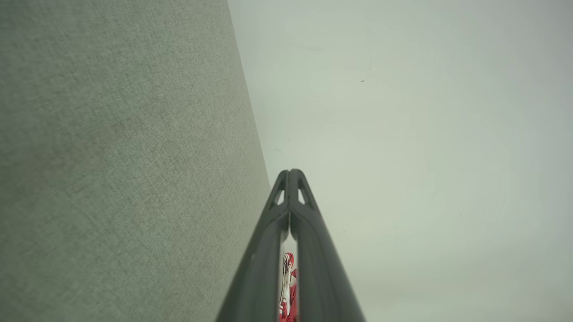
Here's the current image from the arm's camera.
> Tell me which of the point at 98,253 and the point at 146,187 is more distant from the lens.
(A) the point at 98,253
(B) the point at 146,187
(B)
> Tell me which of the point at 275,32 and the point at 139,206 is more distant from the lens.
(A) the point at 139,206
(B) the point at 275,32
(B)
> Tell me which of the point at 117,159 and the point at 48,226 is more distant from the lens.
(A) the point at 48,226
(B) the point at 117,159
(B)
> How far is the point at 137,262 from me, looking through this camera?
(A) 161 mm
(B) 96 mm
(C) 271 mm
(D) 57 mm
(A)
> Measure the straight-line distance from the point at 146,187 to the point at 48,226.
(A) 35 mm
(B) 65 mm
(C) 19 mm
(B)
